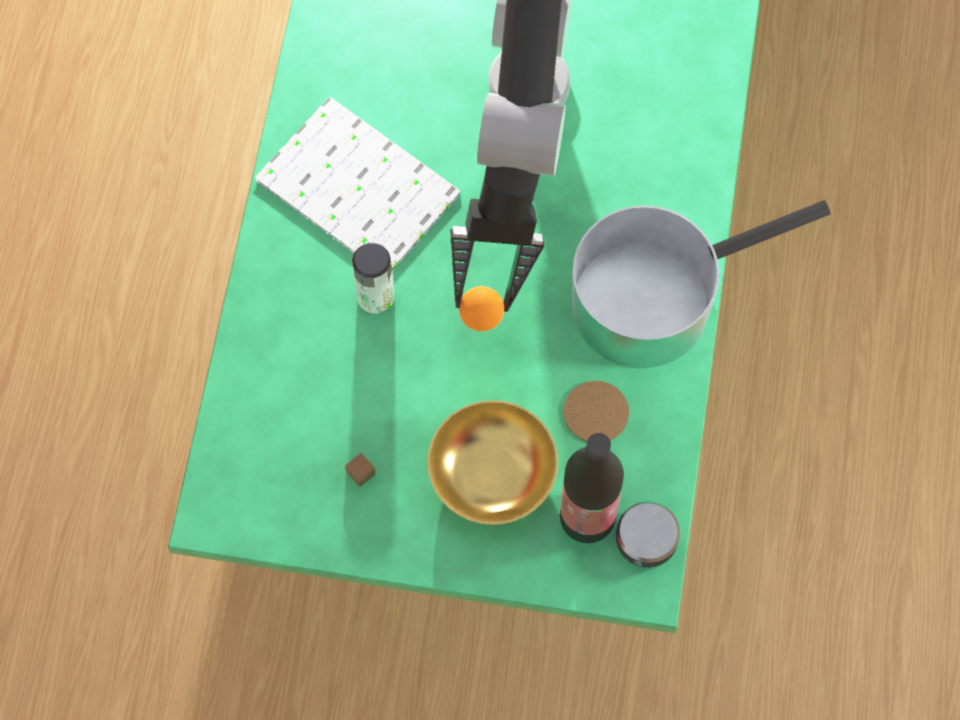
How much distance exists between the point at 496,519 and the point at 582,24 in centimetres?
79.2

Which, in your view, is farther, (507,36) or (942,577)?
(942,577)

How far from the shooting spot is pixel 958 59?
150.84 inches

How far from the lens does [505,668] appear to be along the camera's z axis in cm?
341.7

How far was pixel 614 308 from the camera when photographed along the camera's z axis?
2.93m

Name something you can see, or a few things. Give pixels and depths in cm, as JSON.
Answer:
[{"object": "can", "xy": [647, 534], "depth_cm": 277.7}]

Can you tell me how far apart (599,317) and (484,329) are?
0.22 metres

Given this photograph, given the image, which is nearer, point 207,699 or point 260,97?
point 207,699

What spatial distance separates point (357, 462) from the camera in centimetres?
282.1

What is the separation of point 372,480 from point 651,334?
0.44 metres

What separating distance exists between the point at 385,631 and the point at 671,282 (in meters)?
0.86

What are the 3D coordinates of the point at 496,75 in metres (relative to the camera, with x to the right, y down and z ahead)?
(0.024, -0.416, 3.032)

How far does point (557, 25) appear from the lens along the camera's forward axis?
2619 millimetres

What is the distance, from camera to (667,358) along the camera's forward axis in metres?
2.88

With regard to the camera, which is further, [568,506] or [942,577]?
[942,577]

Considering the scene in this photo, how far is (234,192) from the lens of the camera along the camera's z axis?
3.73 meters

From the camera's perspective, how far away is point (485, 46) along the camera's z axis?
308.9 centimetres

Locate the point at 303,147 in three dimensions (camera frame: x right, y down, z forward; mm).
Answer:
(-257, -309, 3016)
